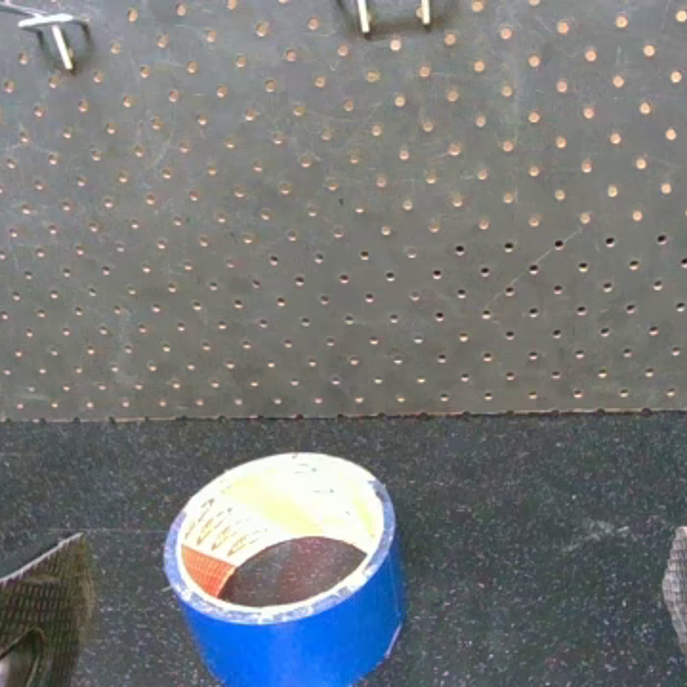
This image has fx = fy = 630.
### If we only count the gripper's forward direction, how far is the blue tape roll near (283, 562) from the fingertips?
13.7 cm

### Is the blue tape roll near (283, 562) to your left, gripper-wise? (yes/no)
Yes

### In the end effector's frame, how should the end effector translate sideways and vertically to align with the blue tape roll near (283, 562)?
Left by 4.9 cm, then down by 15.4 cm

